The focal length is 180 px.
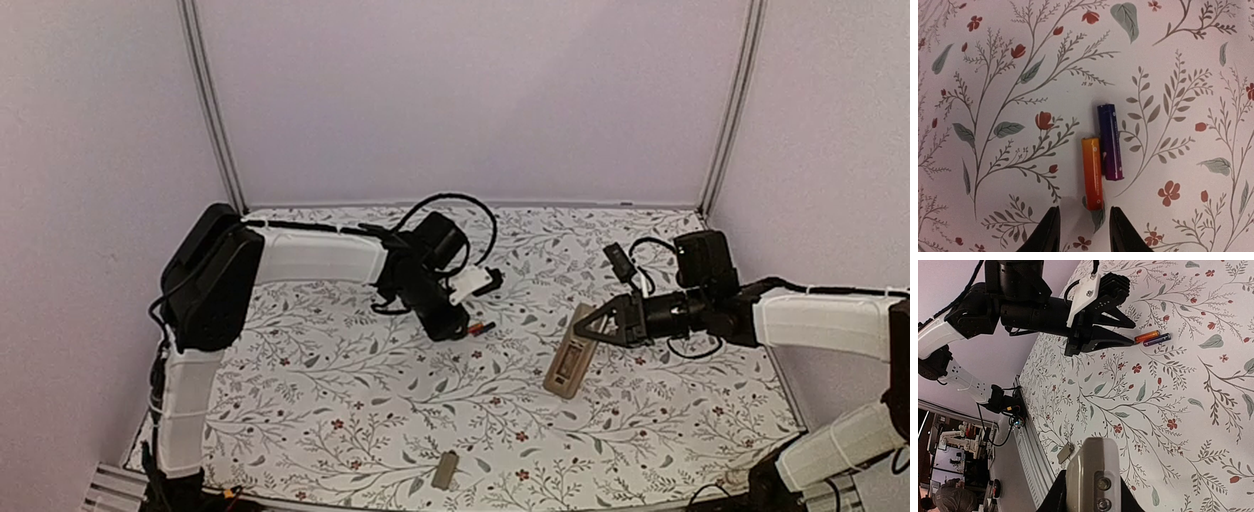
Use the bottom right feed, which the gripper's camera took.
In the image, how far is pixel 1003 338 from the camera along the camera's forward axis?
2.315 feet

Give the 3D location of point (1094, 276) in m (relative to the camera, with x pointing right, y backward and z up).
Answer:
(0.009, -0.170, 0.118)

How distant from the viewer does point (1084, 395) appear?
13.92 inches

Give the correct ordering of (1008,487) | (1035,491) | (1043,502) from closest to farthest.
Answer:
1. (1043,502)
2. (1035,491)
3. (1008,487)

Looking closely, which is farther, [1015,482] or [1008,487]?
[1008,487]

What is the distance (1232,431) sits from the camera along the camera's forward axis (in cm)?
13.9

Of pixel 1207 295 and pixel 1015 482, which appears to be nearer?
pixel 1207 295

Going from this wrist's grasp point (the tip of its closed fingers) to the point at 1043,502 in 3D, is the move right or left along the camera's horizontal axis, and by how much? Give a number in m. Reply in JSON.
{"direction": "left", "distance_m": 0.019}

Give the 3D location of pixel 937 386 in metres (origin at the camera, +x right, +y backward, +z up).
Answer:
(-0.693, -0.633, -0.003)

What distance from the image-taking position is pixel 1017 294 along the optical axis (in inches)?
7.47

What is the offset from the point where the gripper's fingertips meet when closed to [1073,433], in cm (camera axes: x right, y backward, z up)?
(-2.7, -25.2, -4.1)

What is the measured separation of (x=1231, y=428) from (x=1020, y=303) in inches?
11.63

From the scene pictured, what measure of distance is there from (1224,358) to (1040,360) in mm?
551

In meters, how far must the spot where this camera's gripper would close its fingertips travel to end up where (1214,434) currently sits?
0.149

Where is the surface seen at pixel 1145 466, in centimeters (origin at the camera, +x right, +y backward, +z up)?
(7.5, -20.8, -10.5)

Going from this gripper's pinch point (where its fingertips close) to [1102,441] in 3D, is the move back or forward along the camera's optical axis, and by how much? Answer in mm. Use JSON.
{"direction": "back", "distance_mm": 25}

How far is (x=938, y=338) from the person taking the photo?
23.7cm

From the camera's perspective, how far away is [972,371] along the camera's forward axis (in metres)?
0.699

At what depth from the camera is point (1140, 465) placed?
21.5cm

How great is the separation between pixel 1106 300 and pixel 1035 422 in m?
0.417

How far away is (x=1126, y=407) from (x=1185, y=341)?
129 millimetres

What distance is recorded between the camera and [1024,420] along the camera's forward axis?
562mm

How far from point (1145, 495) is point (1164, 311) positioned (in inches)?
10.71

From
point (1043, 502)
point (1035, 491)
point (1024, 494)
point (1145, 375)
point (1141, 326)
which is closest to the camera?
point (1043, 502)

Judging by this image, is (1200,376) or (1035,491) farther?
(1035,491)

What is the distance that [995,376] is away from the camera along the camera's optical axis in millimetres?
764

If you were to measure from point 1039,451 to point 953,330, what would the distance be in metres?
0.347
